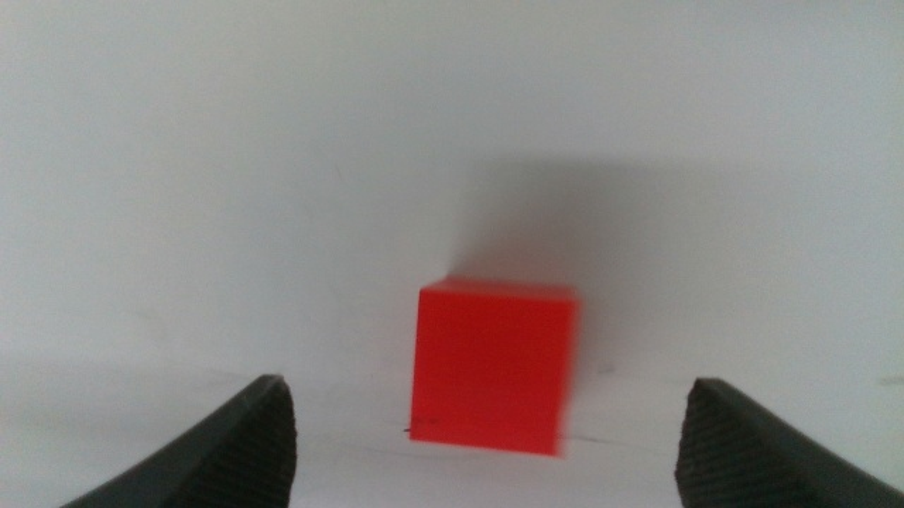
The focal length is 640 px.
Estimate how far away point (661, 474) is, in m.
0.249
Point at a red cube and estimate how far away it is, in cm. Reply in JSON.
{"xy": [497, 326], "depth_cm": 19.8}
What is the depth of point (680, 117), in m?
0.240
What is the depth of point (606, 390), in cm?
25.0
